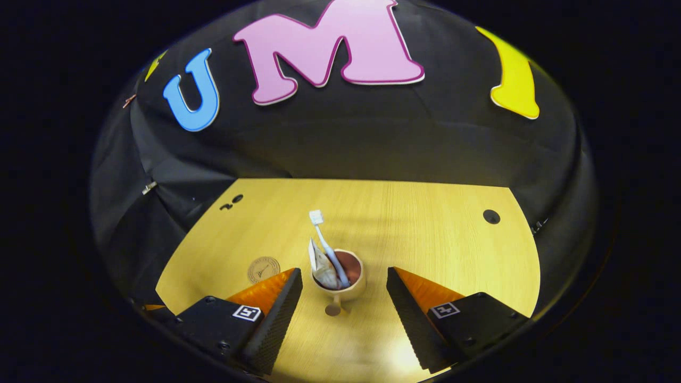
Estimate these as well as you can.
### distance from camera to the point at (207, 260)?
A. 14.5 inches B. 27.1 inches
A

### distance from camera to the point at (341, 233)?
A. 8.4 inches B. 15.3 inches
B

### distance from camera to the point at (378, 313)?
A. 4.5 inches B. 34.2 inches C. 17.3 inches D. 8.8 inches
D

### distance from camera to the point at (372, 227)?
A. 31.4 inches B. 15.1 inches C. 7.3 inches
B

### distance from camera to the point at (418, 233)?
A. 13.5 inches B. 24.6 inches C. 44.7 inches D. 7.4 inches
A

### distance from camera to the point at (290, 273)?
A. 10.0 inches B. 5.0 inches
B

